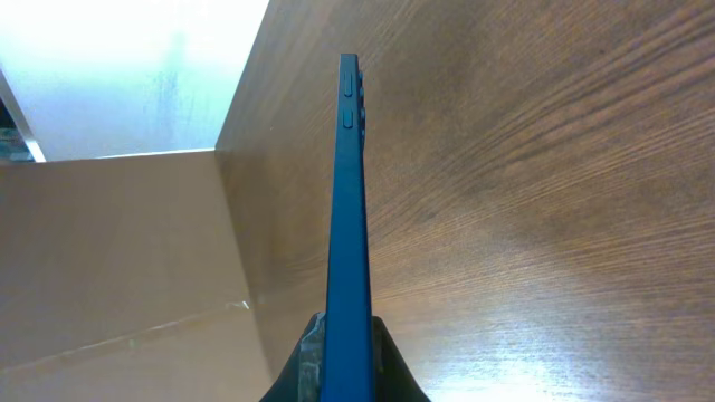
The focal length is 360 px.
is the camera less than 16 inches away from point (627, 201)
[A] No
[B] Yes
B
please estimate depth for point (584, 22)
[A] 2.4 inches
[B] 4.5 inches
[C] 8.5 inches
C
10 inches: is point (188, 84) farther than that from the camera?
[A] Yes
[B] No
A
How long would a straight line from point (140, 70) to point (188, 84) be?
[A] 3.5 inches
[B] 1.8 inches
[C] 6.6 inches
A
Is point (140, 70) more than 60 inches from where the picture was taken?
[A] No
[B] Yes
A
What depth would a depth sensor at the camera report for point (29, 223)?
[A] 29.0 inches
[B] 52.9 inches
A
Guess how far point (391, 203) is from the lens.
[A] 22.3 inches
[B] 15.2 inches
B
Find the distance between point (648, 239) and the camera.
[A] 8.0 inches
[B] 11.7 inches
A
